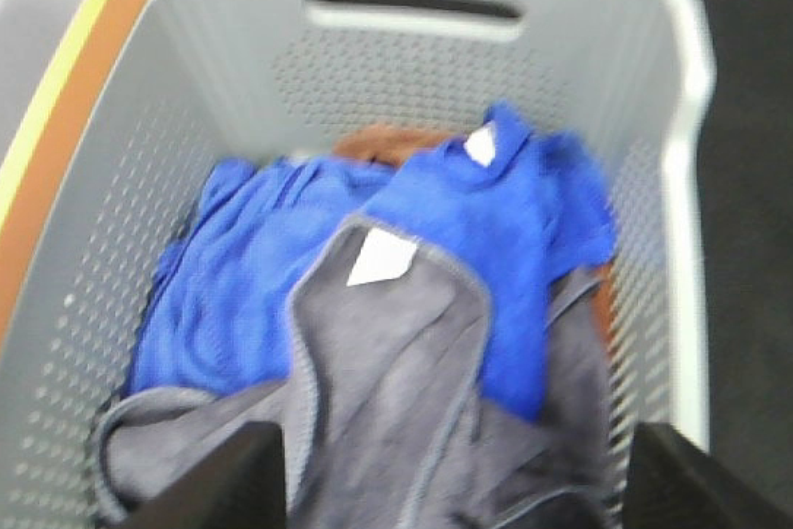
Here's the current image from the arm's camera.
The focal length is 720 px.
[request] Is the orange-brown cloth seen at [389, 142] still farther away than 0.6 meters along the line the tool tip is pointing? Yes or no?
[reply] no
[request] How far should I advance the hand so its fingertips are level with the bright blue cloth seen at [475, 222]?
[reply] ~0.277 meters
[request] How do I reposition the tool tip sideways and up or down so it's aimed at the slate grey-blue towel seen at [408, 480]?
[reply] 0.019 meters to the left, then 0.116 meters down
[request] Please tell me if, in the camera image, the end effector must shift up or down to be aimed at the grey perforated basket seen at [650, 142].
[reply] up
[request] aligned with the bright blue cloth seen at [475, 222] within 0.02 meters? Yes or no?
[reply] no
